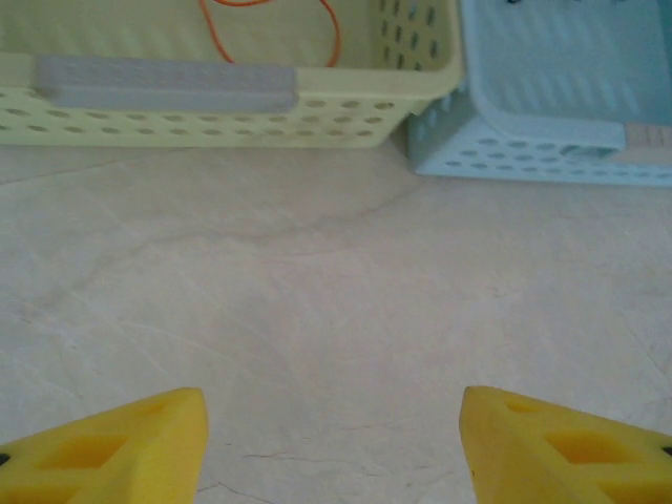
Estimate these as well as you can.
Operator: which way from the gripper is the light blue basket located at column 565, row 72 in the image, left or right?
Robot: right
Operator: Horizontally in the photo, is the path from the light blue basket located at column 565, row 72 to the yellow plastic basket located at column 400, row 62 to the right or to the left?
Robot: left
